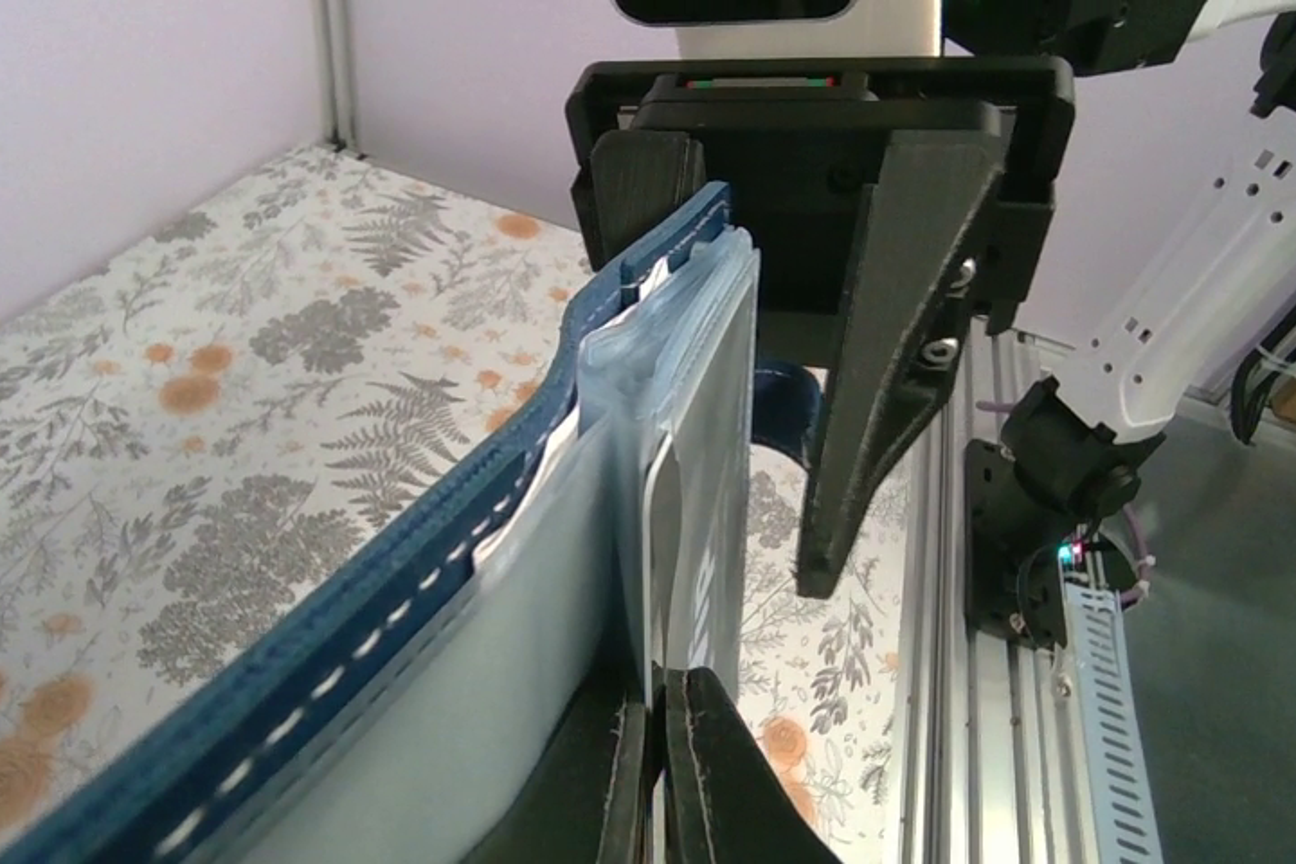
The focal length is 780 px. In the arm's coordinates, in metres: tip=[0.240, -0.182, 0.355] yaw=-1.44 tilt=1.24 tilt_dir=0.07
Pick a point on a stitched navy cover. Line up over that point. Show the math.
Stitched navy cover: pixel (418, 542)
Going straight down, the gripper lands at: (657, 711)
Offset right in the image ≈ -0.024 m
Offset up in the image ≈ -0.009 m (measured parallel to the ground, though from here the point appears above the landing spot)
Image right, in the arm's axes = (cos(yaw), sin(yaw)) = (cos(-1.44), sin(-1.44)) = (0.130, -0.991)
Image up, in the arm's axes = (-sin(yaw), cos(yaw)) = (0.991, 0.130)
Move = offset right × image right + offset up × image up = -0.024 × (0.130, -0.991) + (-0.009) × (0.991, 0.130) = (-0.012, 0.023) m
Target = tip + move = (0.240, -0.182) + (-0.012, 0.023) = (0.228, -0.159) m
Distance to move = √((-0.012)² + 0.023²) = 0.026 m
Already lined up (within 0.02 m)? 0.026 ≥ 0.02, so no
